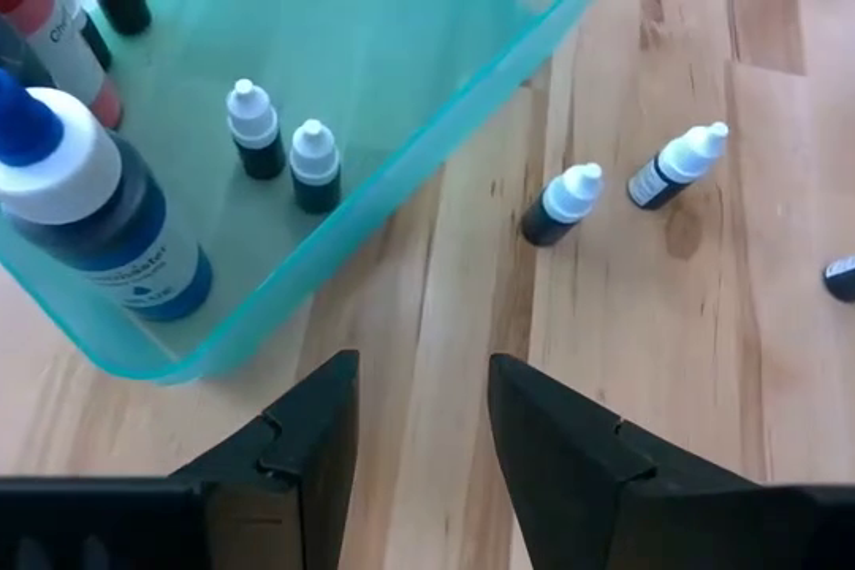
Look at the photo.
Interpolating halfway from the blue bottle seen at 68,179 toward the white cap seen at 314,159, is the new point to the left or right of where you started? right
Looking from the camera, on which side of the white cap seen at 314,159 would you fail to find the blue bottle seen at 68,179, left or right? right
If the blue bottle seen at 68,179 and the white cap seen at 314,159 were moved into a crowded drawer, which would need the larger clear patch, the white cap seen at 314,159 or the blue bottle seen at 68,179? the blue bottle
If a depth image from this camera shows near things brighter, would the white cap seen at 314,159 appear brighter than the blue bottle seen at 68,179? no
